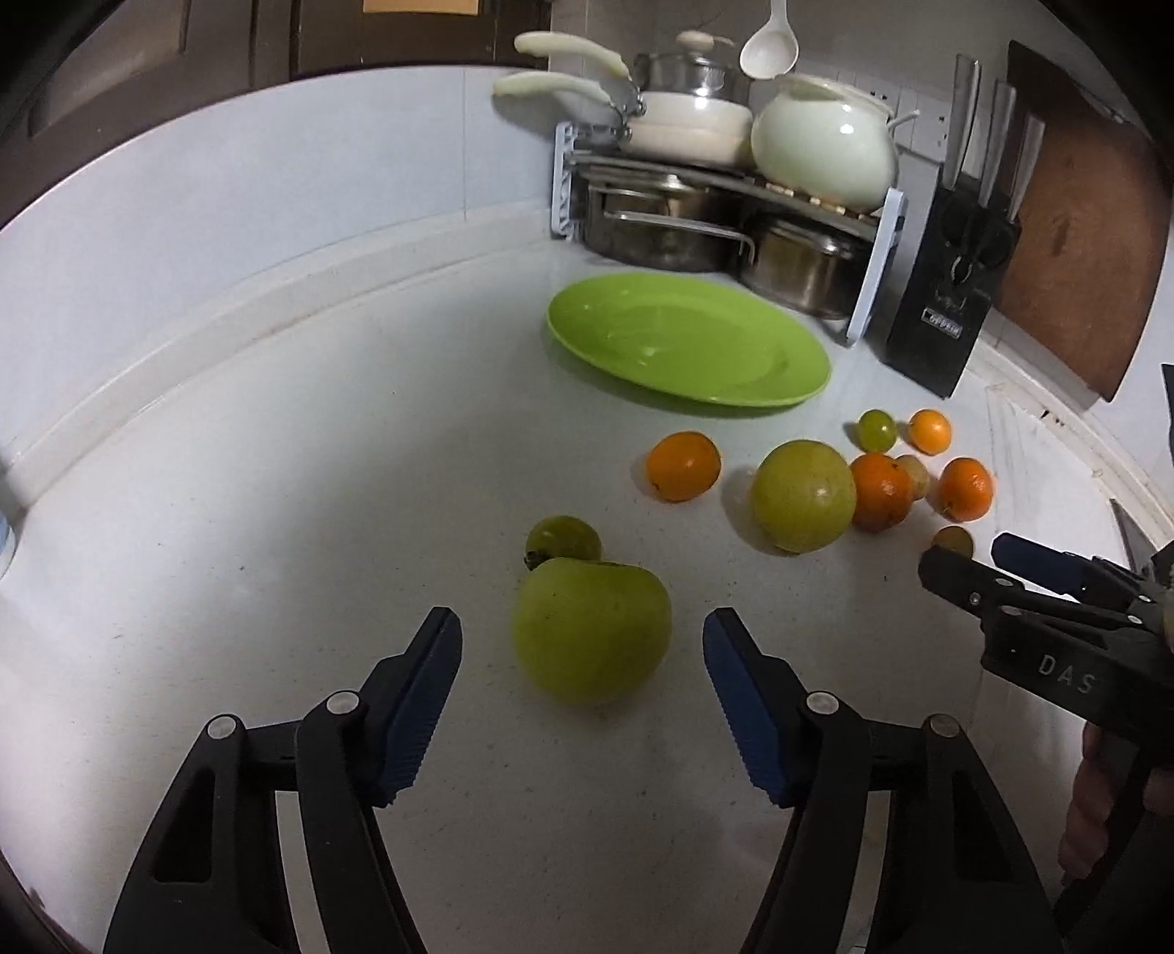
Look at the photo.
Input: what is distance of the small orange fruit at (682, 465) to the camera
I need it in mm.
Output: Its depth is about 199 mm.
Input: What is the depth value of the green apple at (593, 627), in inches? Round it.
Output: I'd estimate 5 in.
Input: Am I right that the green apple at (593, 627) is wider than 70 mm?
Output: No
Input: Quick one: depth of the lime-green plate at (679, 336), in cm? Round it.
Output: I'd say 34 cm.
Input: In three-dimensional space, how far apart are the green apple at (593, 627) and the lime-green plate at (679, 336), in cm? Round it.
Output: ~28 cm
